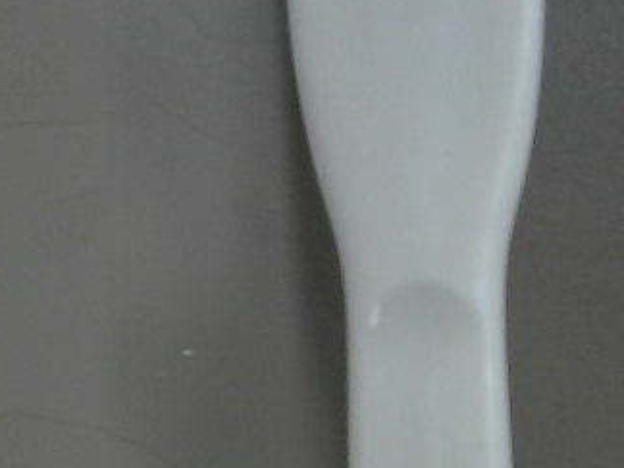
What's the camera's distance to the spot at (x=372, y=120)? (in inches) Roughly is fine. Tell me briefly.
The distance between the lens and the spot at (x=372, y=120) is 5 in.
What's the camera's distance to the spot at (x=503, y=41)? (in inches) Roughly is fine. Tell me briefly.
The distance between the lens and the spot at (x=503, y=41) is 5 in.
What's the camera's distance to the spot at (x=507, y=45)? (in inches) Roughly is fine. Tell me briefly.
The distance between the lens and the spot at (x=507, y=45) is 5 in.
What's the camera's distance to the spot at (x=158, y=259)? (in inches) Roughly is fine. Tell me briefly.
The distance between the lens and the spot at (x=158, y=259) is 8 in.
What's the camera's distance to the spot at (x=178, y=39)? (in inches) Roughly is fine. Tell me briefly.
The distance between the lens and the spot at (x=178, y=39) is 8 in.
What's the camera's distance to the spot at (x=130, y=218)? (in inches) Roughly is fine. Tell me briefly.
The distance between the lens and the spot at (x=130, y=218) is 8 in.
